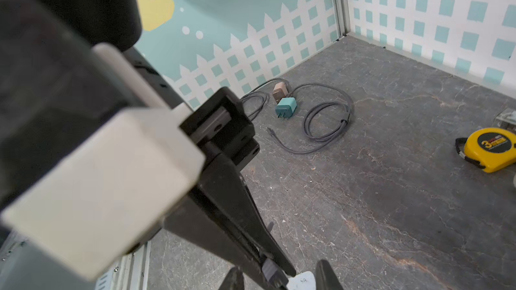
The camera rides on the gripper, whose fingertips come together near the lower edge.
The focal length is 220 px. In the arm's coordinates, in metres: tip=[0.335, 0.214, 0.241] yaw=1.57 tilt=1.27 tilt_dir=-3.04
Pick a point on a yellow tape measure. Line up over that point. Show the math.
Yellow tape measure: pixel (494, 147)
Spot straight below the gripper: (276, 284)
Offset right in the image ≈ 0.252 m
Offset up in the image ≈ 0.191 m
Image right, in the arm's axes = (cos(yaw), sin(yaw)) = (cos(1.57), sin(1.57)) = (0.001, 1.000)
Image up, in the arm's axes = (-sin(yaw), cos(yaw)) = (-1.000, 0.001)
Move = offset right × image right + offset up × image up = 0.252 × (0.001, 1.000) + 0.191 × (-1.000, 0.001) = (-0.191, 0.252) m
New position = tip + move = (0.335, 0.214) + (-0.191, 0.252) = (0.144, 0.466) m
Length of the move = √((-0.191)² + 0.252²) = 0.316 m
Lined up to begin with (within 0.02 m)? 0.316 ≥ 0.02, so no
